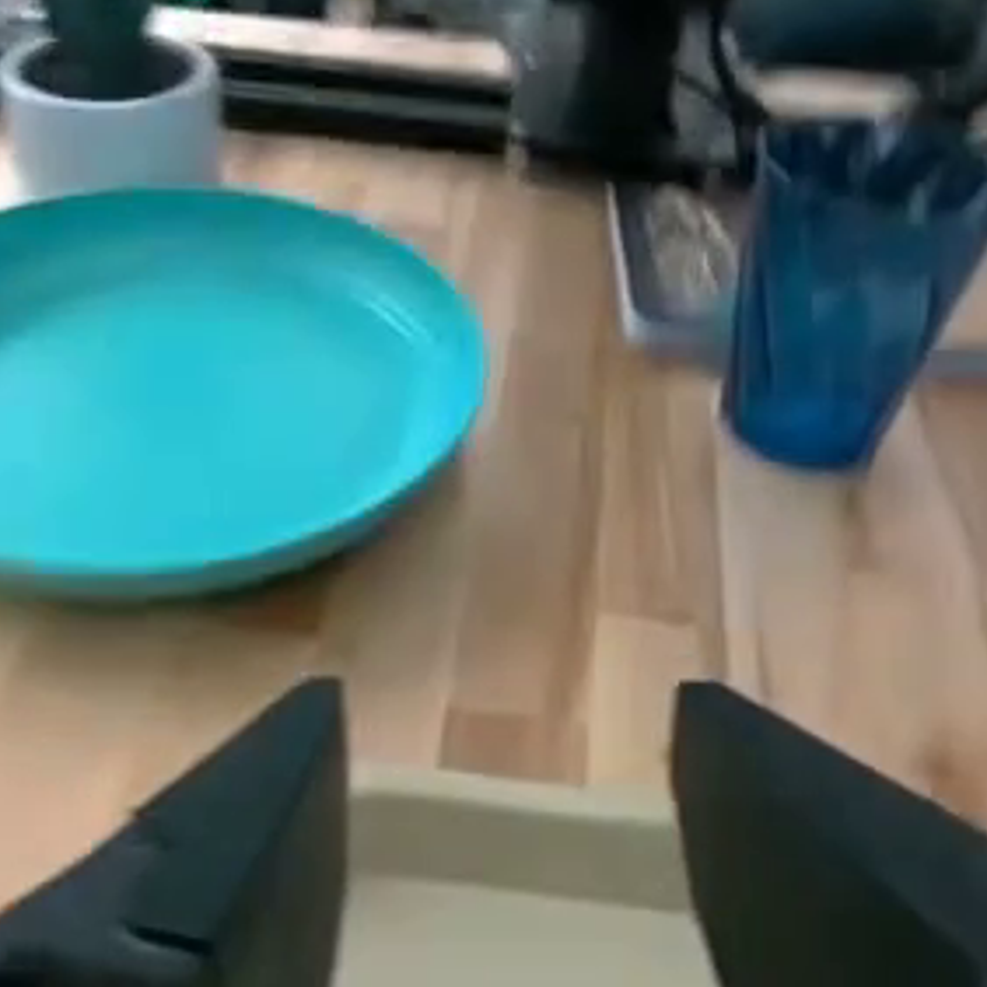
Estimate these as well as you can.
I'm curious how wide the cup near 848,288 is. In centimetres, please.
Best guess: 7.4cm.

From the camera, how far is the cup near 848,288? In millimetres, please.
Approximately 393mm.

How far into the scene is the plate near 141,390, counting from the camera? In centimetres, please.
Roughly 44.4cm from the viewpoint.

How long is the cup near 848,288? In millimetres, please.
It measures roughly 130mm.

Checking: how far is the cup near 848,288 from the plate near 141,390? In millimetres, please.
I'd say 265mm.

